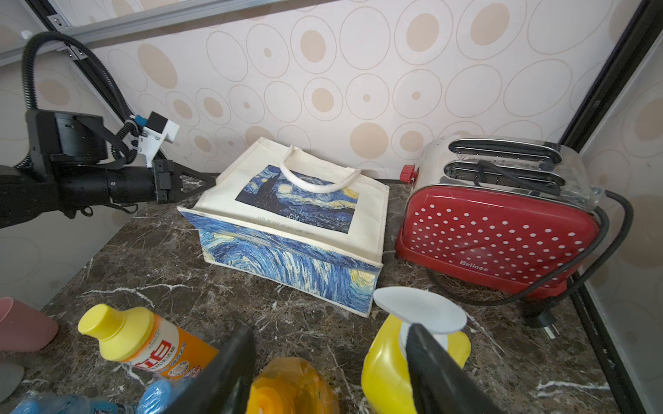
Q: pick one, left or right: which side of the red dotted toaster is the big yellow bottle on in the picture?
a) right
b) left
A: b
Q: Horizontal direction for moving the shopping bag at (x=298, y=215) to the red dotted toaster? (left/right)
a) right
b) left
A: a
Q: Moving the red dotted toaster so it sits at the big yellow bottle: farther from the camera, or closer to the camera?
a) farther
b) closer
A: b
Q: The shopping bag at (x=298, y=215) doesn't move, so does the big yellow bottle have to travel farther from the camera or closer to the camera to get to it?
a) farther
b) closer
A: a
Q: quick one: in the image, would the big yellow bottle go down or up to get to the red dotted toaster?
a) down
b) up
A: b
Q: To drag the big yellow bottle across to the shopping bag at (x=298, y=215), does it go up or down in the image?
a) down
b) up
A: b
